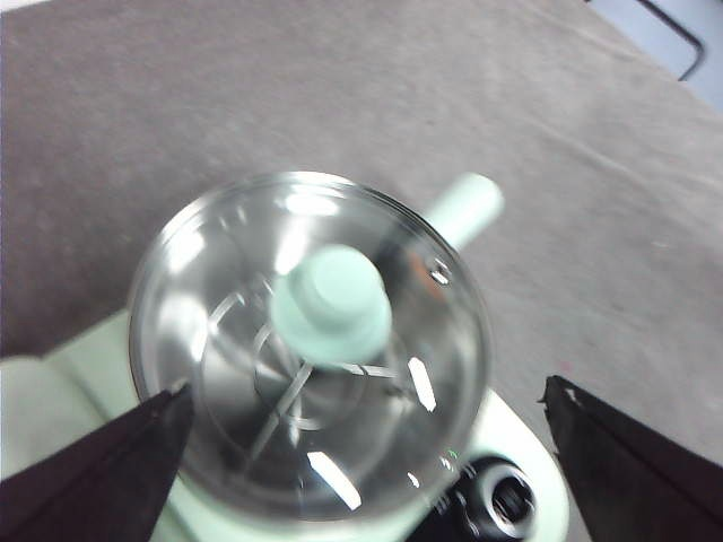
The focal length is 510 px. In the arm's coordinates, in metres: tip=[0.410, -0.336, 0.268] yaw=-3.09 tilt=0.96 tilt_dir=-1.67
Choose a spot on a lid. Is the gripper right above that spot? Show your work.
Lid: pixel (320, 318)
Going straight down, the gripper lands at: (318, 485)
Error right in the picture ≈ -0.009 m
Error up in the picture ≈ 0.048 m
Picture right, in the arm's axes = (cos(yaw), sin(yaw)) = (cos(-3.09), sin(-3.09)) = (-0.999, -0.052)
Picture up, in the arm's axes = (-sin(yaw), cos(yaw)) = (0.052, -0.999)
Move = error right × picture right + error up × picture up = -0.009 × (-0.999, -0.052) + 0.048 × (0.052, -0.999) = (0.011, -0.047) m
Goal = tip + move = (0.410, -0.336) + (0.011, -0.047) = (0.421, -0.383) m
Length of the move = √(0.011² + (-0.047)²) = 0.048 m
Lined up (within 0.02 m)? 0.048 ≥ 0.02, so no
